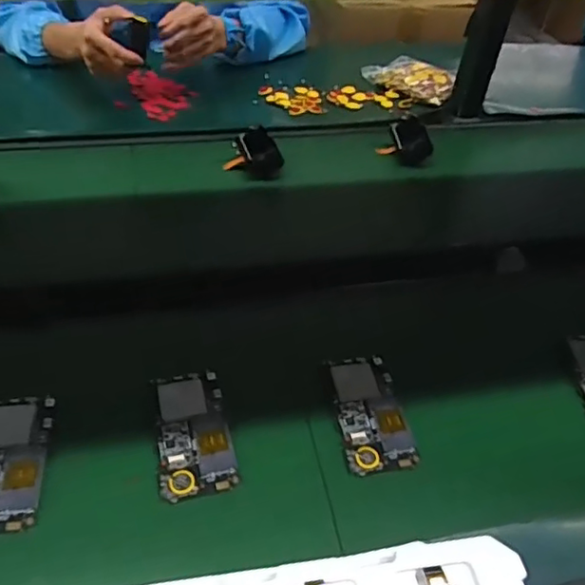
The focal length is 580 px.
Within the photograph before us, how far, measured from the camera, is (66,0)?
113.5 cm

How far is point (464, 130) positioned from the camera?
3.243 feet

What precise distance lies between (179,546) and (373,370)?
243 mm

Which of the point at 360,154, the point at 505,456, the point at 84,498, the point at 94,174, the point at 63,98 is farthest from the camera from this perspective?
the point at 63,98

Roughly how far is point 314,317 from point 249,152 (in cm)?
30.0

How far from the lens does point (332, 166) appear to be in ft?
2.863

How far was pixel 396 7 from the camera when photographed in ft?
4.161

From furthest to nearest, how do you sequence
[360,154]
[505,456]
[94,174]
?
[360,154]
[94,174]
[505,456]

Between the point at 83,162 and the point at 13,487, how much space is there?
49.5cm

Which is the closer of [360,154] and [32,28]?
[360,154]

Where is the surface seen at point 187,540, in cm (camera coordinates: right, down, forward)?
(-8.6, 20.3, 47.7)

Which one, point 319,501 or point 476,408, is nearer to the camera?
point 319,501

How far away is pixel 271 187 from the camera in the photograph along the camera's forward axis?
0.840 m

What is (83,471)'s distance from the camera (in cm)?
49.2

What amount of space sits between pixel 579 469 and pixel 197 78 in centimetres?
86.4

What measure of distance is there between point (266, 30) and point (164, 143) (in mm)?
353

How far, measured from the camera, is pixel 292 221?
2.873 feet

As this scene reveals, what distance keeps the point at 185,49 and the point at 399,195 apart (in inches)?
16.04

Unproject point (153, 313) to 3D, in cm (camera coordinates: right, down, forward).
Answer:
(-16.2, 2.5, 68.1)

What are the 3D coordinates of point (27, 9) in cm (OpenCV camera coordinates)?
(-46.6, -49.6, 102.7)

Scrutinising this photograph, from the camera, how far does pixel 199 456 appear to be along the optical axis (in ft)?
1.651

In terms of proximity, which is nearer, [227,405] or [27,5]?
[227,405]

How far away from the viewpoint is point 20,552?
44.1cm
